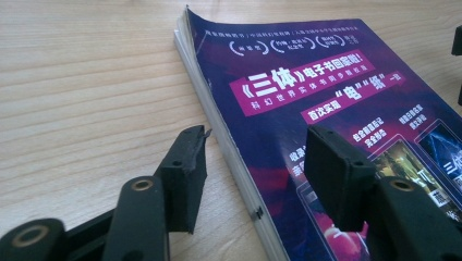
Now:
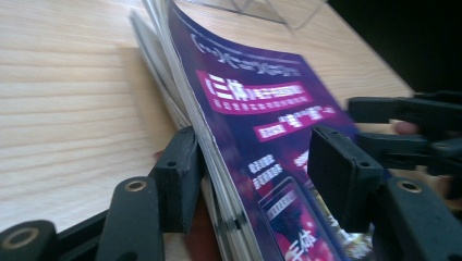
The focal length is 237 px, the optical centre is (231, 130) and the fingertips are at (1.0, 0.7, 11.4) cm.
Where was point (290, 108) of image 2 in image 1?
[347, 80]
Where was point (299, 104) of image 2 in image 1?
[358, 75]
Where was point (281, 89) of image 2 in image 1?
[337, 61]
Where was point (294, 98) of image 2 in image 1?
[352, 68]
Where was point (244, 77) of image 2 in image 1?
[292, 60]
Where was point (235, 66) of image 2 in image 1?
[282, 51]
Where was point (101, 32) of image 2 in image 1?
[162, 31]
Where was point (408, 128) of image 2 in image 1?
out of view
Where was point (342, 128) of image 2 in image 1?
[413, 96]
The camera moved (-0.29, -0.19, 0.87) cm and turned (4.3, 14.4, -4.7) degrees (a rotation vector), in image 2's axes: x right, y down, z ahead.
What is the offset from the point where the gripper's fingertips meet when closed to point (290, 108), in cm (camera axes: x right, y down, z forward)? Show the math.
In image 1: (347, 80)
Lens distortion: small
With the camera's turn undone = (347, 80) rotated by (-4.3, -14.4, 4.7) degrees = (282, 108)
Shift in x = 282 − 290 = -8 px, too small to triangulate
Estimated depth ≈ 18.0 cm
Right of the camera = (x − centre x) × depth / focal length = (290 − 231) × 18.0 / 237 = 4.5 cm
Down from the camera = (y − centre y) × depth / focal length = (108 − 130) × 18.0 / 237 = -1.7 cm
Offset = (right, down, depth) − fingertips = (4.5, -1.7, 18.0) − (1.0, 0.7, 11.4) = (3.5, -2.4, 6.6) cm
Between the fingers? no
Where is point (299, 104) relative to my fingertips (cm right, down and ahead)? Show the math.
In image 1: (358, 75)
Lens distortion: small
With the camera's turn undone = (358, 75) rotated by (-4.3, -14.4, 4.7) degrees = (291, 105)
Shift in x = 291 − 299 = -8 px, too small to triangulate
Estimated depth ≈ 18.9 cm
Right of the camera = (x − centre x) × depth / focal length = (299 − 231) × 18.9 / 237 = 5.4 cm
Down from the camera = (y − centre y) × depth / focal length = (104 − 130) × 18.9 / 237 = -2.1 cm
Offset = (right, down, depth) − fingertips = (5.4, -2.1, 18.9) − (1.0, 0.7, 11.4) = (4.4, -2.8, 7.5) cm
Between the fingers? no
